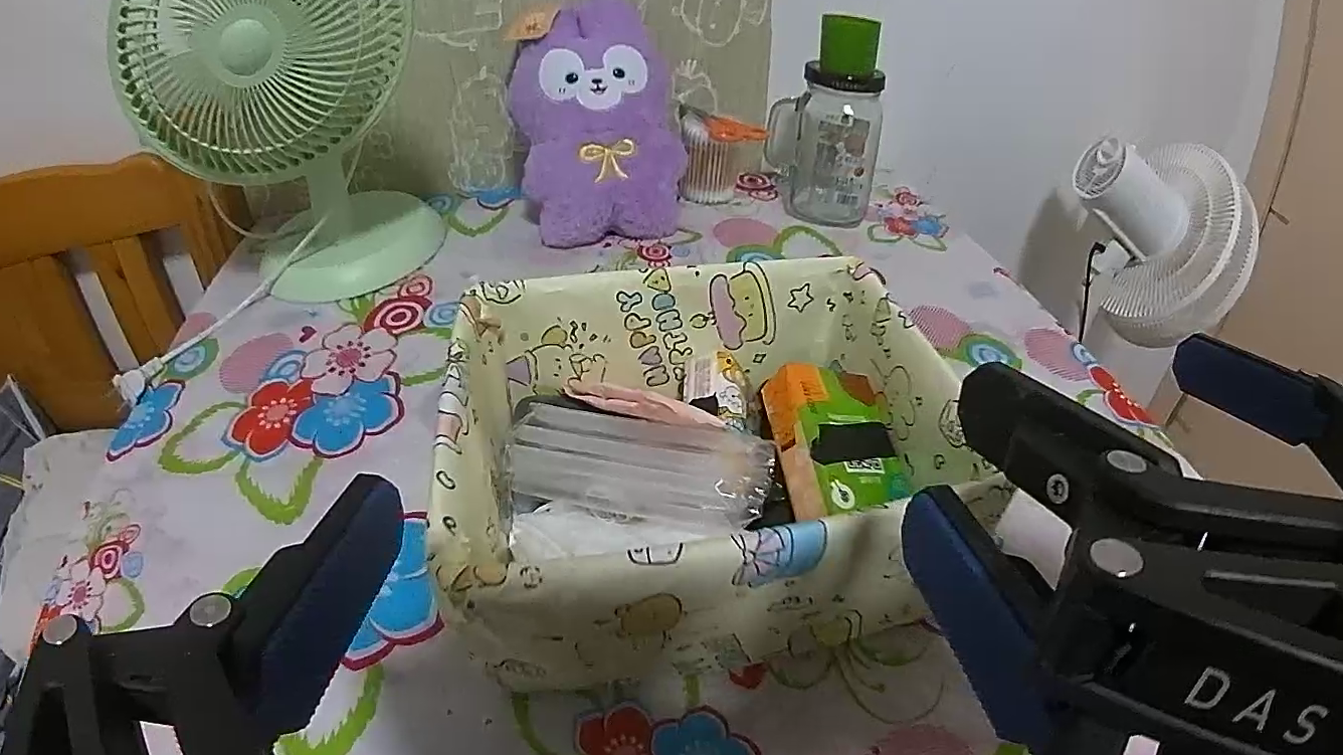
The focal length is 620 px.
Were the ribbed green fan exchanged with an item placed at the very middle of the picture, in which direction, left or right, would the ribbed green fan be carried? Right
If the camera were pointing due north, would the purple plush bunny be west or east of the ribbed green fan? East
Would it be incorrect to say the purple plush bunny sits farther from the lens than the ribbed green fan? No
